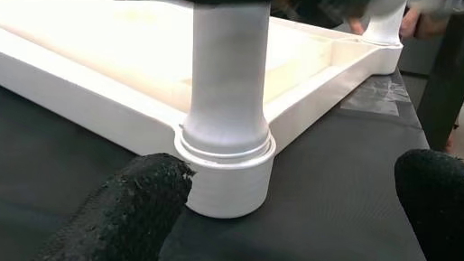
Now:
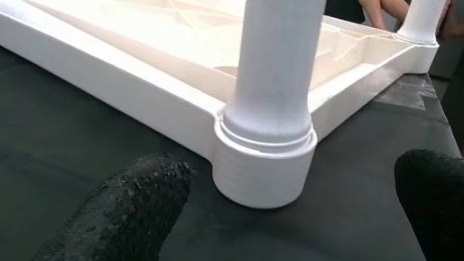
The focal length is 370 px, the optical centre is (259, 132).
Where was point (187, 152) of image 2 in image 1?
hidden
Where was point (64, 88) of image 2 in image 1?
[33, 110]
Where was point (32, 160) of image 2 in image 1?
out of view
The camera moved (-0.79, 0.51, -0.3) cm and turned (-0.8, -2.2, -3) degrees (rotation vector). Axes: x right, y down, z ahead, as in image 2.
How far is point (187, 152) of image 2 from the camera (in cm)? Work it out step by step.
Match in image 1: hidden, so can't triangulate
Depth by eye ≈ 26.3 cm
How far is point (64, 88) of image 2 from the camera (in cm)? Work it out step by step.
Match in image 1: (33, 110)
Lens distortion: small
Without the rotation = (33, 110) rotated by (0.8, 2.2, 3) degrees = (53, 94)
Parallax in x = 53 - 64 = -11 px
Pixels from centre = 53 - 259 = -206 px
Depth = (focal length × move right - pixels from centre × move ahead) / parallax = (370 × (-0.79) - (-206) × (-0.3)) / (-11) = (-292.3 - 61.8) / (-11) = -354.1 / (-11) = 32.2 cm
